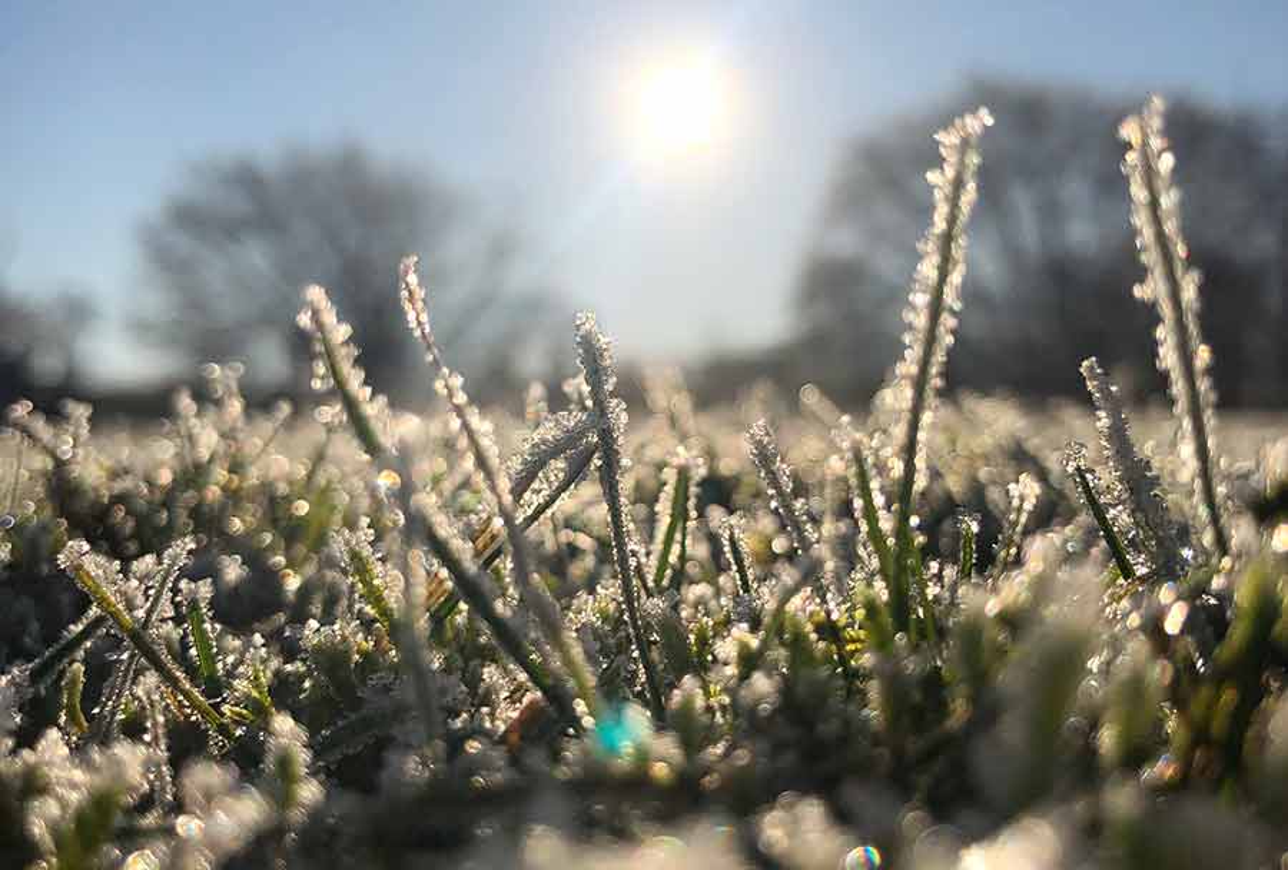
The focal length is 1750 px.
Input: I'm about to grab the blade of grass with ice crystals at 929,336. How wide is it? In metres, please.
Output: about 0.004 metres
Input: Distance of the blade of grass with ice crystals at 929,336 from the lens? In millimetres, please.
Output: about 164 millimetres
